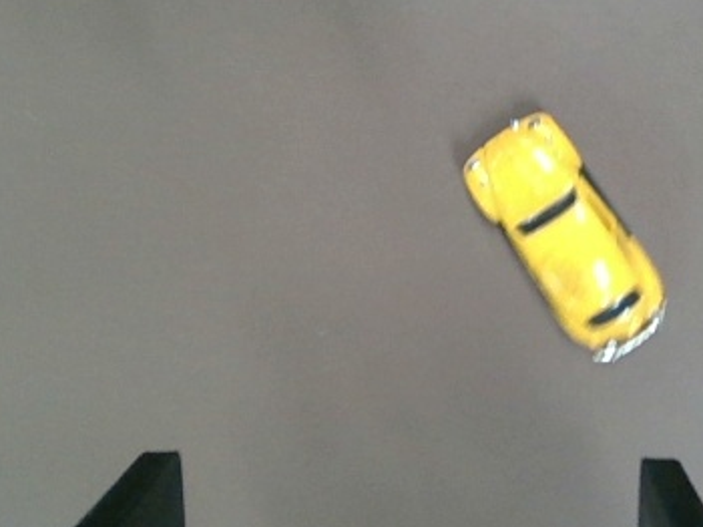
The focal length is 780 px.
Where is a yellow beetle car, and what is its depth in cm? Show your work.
Position in the image: (529, 182)
Edge pixels: (497, 136), (642, 341)
Apparent size = √((642 - 497)² + (341 - 136)²) = 251 px
Physical size ≈ 10.8 cm
Distance from the camera = focal length × physical size / apparent size = 780 × 10.8 / 251 = 33.6 cm
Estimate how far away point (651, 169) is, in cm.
34.7
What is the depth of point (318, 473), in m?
0.37
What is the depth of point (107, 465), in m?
0.38
